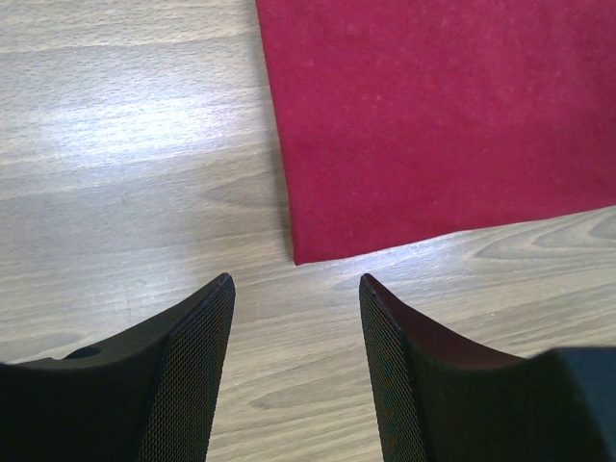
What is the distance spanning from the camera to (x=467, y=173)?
23.3 centimetres

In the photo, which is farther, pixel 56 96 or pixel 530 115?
pixel 530 115

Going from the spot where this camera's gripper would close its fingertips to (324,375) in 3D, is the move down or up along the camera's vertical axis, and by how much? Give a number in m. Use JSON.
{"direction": "down", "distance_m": 0.073}

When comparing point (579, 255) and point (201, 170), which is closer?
point (201, 170)

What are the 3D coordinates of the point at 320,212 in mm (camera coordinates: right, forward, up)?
(6, 220, 14)

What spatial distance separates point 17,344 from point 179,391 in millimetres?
174

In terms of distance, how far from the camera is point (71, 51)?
181mm

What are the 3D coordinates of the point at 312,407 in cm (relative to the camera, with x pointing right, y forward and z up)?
(0.1, 24.9, -11.4)

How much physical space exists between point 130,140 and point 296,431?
208 mm

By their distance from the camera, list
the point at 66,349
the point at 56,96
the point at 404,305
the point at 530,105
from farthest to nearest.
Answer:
the point at 530,105
the point at 66,349
the point at 56,96
the point at 404,305

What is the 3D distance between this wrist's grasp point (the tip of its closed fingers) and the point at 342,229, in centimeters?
8.2

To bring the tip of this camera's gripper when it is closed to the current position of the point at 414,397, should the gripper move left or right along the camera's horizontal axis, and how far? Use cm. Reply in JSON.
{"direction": "right", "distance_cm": 2.6}

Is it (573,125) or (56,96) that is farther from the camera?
(573,125)

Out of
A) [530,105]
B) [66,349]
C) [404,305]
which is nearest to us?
[404,305]

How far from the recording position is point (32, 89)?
0.181 metres

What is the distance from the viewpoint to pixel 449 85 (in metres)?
0.219

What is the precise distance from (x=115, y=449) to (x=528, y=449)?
0.211 ft

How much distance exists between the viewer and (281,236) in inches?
8.68

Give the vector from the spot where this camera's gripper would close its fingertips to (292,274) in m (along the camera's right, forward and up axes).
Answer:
(-0.005, 0.077, -0.005)

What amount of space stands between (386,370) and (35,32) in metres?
0.214

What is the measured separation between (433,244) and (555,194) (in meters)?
0.089

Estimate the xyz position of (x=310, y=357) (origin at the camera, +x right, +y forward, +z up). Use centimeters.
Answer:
(0.0, 24.1, -7.8)

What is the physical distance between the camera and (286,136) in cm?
20.8

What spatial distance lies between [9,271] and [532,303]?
1.072 feet

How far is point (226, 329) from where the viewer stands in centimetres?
13.8

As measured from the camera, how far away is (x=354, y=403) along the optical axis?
0.255m

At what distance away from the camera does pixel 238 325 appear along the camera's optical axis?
8.93 inches
